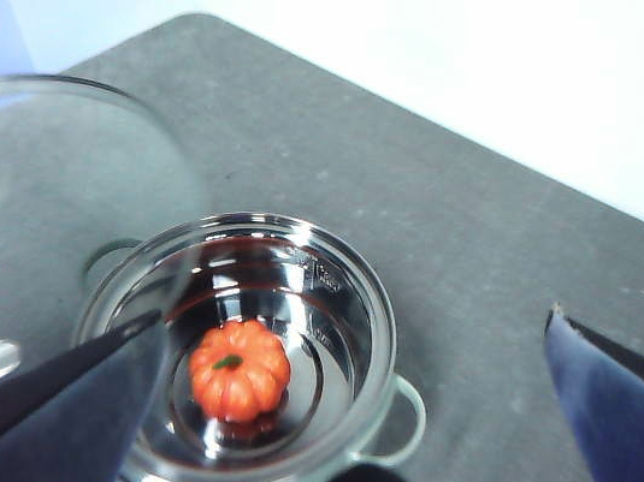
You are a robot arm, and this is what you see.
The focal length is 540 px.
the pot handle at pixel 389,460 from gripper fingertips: 28 centimeters
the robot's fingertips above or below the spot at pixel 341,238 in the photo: below
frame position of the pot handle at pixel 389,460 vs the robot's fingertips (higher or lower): lower
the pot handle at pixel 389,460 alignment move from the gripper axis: 2 centimeters right; 22 centimeters down
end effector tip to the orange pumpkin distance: 32 centimeters
